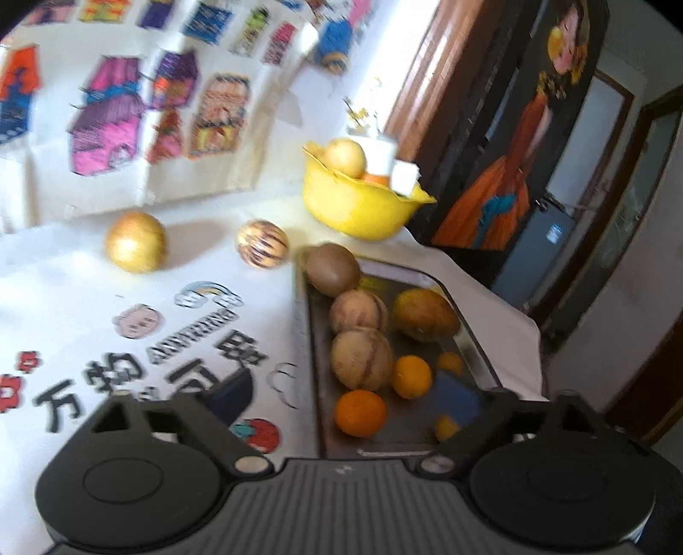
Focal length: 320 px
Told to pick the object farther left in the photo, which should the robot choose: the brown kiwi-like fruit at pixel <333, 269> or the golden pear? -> the golden pear
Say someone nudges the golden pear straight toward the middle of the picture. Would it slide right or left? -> right
